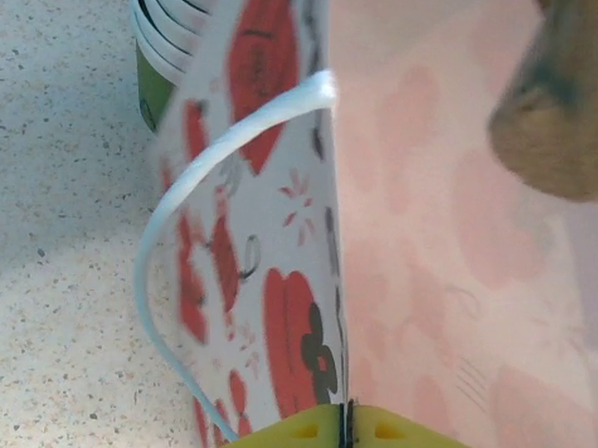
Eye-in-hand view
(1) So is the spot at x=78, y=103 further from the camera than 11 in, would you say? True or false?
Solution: True
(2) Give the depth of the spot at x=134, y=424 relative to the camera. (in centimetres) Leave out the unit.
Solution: 30.0
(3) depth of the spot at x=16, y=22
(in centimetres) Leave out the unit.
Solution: 35.9
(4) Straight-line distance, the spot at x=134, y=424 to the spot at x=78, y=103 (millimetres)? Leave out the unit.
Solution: 218
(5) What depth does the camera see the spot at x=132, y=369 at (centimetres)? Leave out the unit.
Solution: 31.0
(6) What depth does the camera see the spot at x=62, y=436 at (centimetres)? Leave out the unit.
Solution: 28.6
